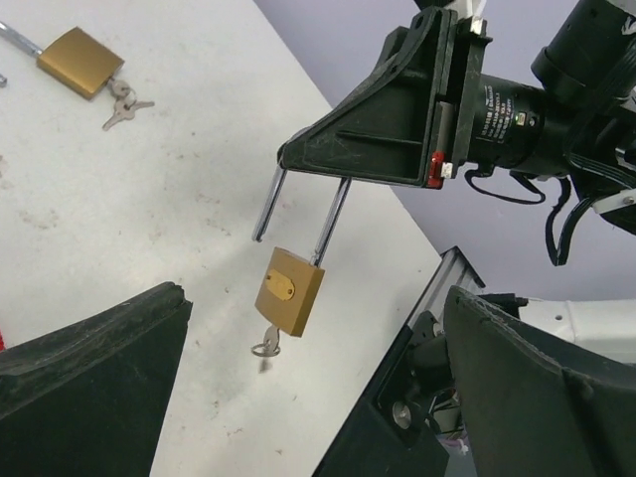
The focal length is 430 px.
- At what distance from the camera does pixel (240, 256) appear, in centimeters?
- Somewhere near 44 centimeters.
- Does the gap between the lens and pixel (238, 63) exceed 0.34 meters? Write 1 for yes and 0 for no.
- 1
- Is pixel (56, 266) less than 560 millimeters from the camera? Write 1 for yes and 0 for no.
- 1
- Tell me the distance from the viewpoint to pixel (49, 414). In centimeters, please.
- I'd estimate 8 centimeters.
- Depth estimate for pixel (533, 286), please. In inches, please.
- 29 inches from the camera.
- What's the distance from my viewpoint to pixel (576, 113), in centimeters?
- It's about 26 centimeters away.
